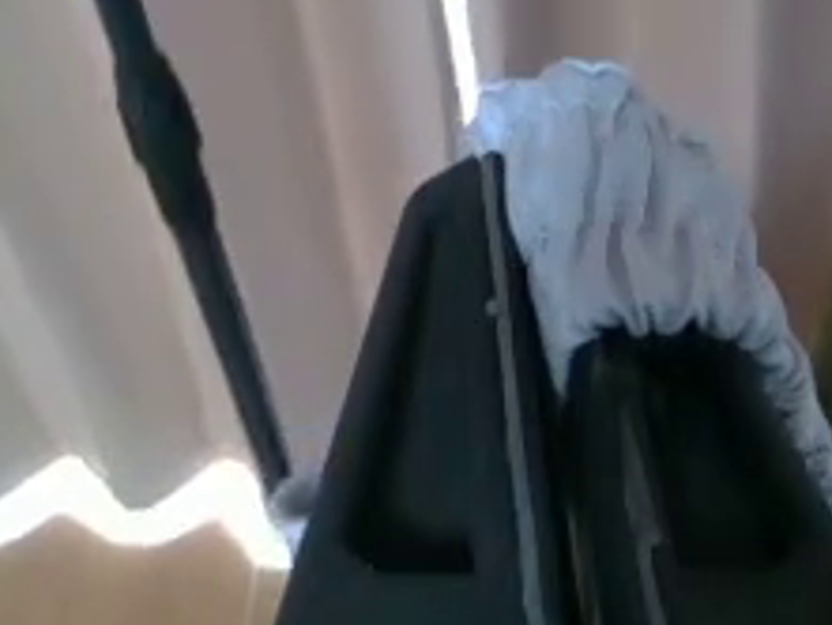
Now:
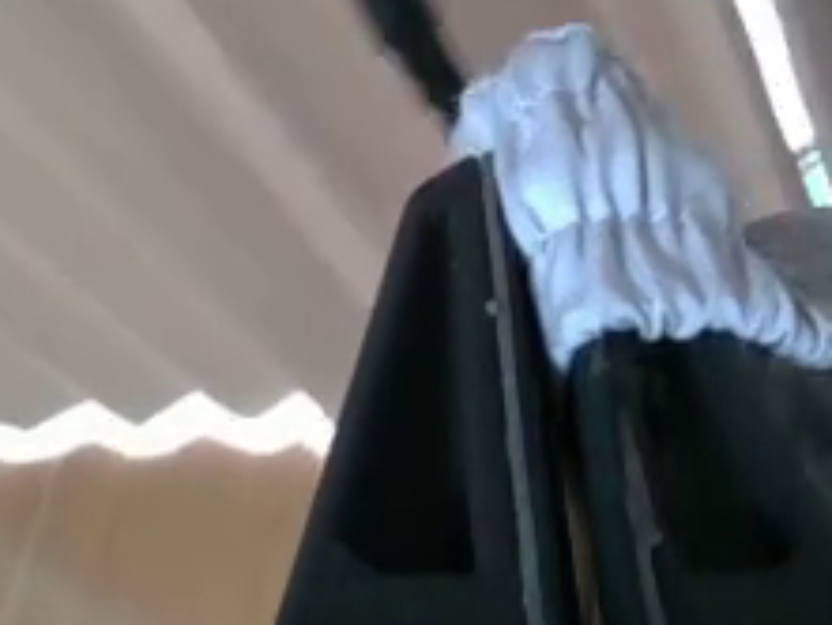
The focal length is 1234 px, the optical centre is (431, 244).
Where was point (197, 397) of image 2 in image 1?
out of view
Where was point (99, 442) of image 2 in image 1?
out of view
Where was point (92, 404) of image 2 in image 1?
out of view
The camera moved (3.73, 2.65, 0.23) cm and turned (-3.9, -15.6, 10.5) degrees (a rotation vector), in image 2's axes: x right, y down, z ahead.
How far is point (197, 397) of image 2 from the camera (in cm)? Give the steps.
Same point in image 1: out of view, so can't triangulate
Depth ≈ 158.0 cm
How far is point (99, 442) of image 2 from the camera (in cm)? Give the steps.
Same point in image 1: out of view, so can't triangulate
Depth ≈ 174.8 cm
